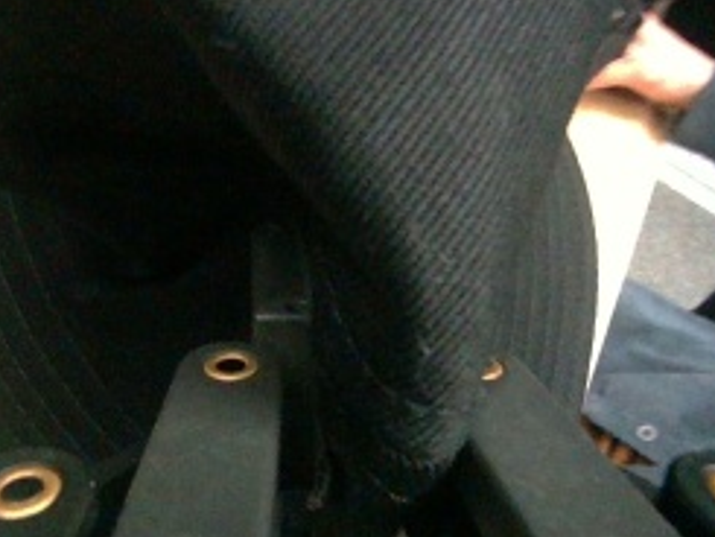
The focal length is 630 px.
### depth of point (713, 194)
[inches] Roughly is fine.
59in.

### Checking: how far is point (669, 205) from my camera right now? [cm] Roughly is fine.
151cm.

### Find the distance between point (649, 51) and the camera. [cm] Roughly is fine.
59cm.

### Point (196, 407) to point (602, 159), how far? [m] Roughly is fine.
0.61m.

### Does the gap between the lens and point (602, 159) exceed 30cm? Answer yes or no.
Yes.

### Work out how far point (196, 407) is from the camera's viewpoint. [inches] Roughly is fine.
3in.

